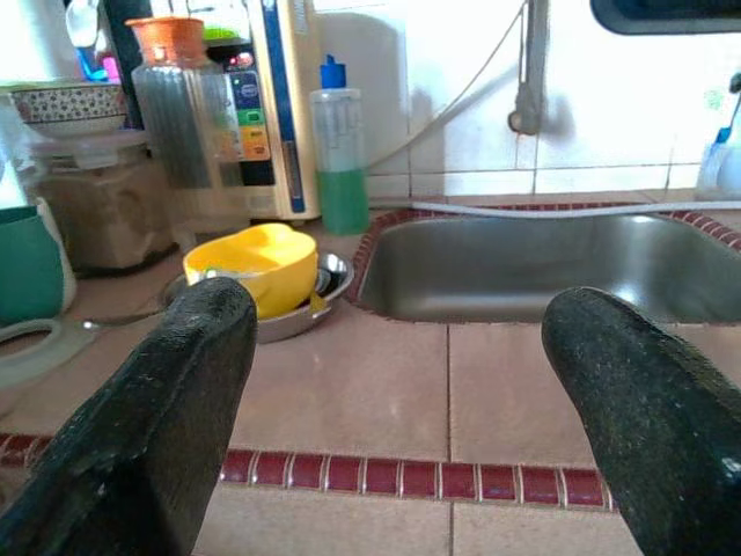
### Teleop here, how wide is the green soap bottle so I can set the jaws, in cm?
Approx. 5.6 centimetres

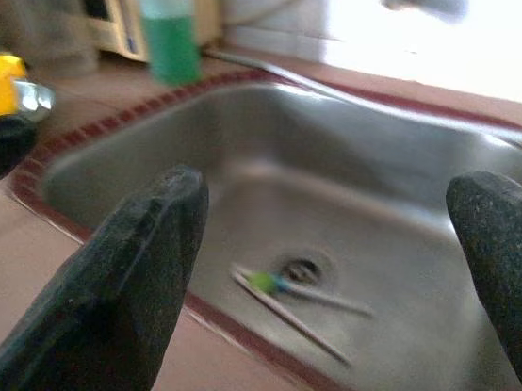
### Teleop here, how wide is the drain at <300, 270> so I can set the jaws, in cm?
Approx. 3.0 centimetres

